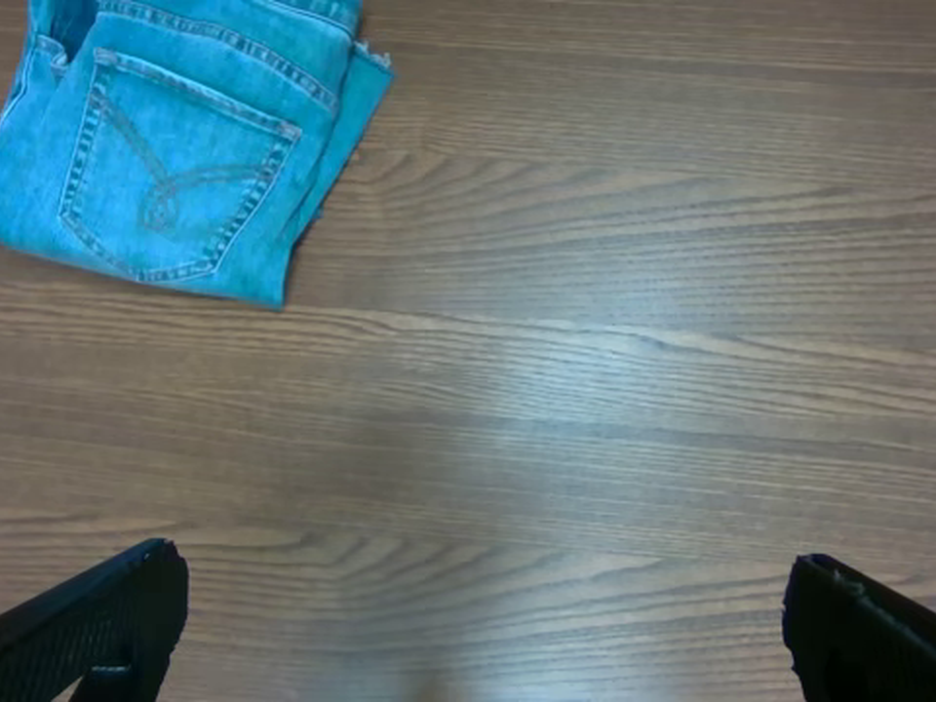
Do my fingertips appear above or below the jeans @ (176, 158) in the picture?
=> Below.
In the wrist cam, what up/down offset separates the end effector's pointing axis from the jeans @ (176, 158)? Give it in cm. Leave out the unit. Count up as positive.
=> 0.3
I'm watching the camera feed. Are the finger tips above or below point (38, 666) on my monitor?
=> Above.
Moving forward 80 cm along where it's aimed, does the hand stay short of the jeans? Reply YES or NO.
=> NO.
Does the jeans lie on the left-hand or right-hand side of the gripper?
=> left
